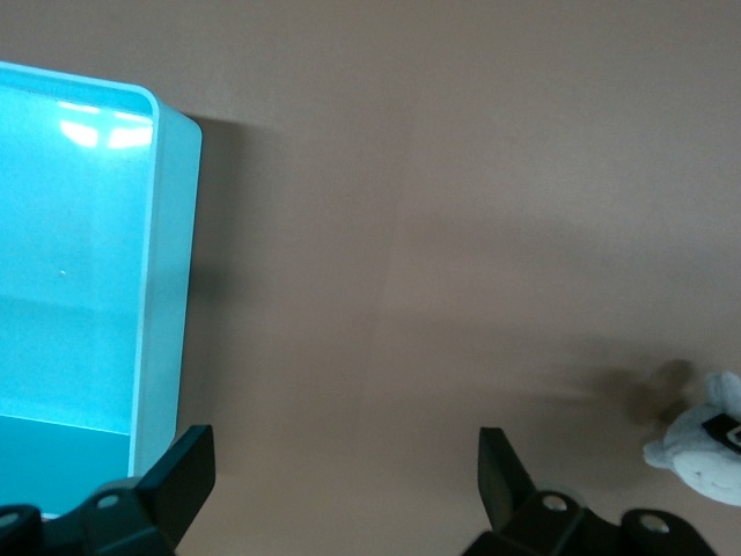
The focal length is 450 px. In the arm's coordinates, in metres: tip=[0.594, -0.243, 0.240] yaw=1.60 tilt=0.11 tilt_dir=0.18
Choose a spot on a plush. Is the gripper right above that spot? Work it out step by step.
Plush: at (709, 466)
Where the gripper would land: (358, 299)
Offset right in the image ≈ 0.271 m
Offset up in the image ≈ -0.120 m
Image right, in the arm's axes = (cos(yaw), sin(yaw)) = (cos(1.60), sin(1.60)) = (-0.029, 1.000)
Image up, in the arm's axes = (-sin(yaw), cos(yaw)) = (-1.000, -0.029)
Move = offset right × image right + offset up × image up = 0.271 × (-0.029, 1.000) + (-0.120) × (-1.000, -0.029) = (0.112, 0.274) m
Goal = tip + move = (0.594, -0.243) + (0.112, 0.274) = (0.706, 0.031) m
Distance to move = √(0.112² + 0.274²) = 0.296 m
Lined up (within 0.02 m)? 0.296 ≥ 0.02, so no
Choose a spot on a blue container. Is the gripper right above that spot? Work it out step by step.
Blue container: at (98, 161)
Where the gripper would land: (358, 299)
Offset right in the image ≈ -0.215 m
Offset up in the image ≈ 0.125 m
Image right, in the arm's axes = (cos(yaw), sin(yaw)) = (cos(1.60), sin(1.60)) = (-0.029, 1.000)
Image up, in the arm's axes = (-sin(yaw), cos(yaw)) = (-1.000, -0.029)
Move = offset right × image right + offset up × image up = -0.215 × (-0.029, 1.000) + 0.125 × (-1.000, -0.029) = (-0.119, -0.219) m
Goal = tip + move = (0.594, -0.243) + (-0.119, -0.219) = (0.475, -0.462) m
Distance to move = √((-0.119)² + (-0.219)²) = 0.249 m
Lined up (within 0.02 m)? 0.249 ≥ 0.02, so no
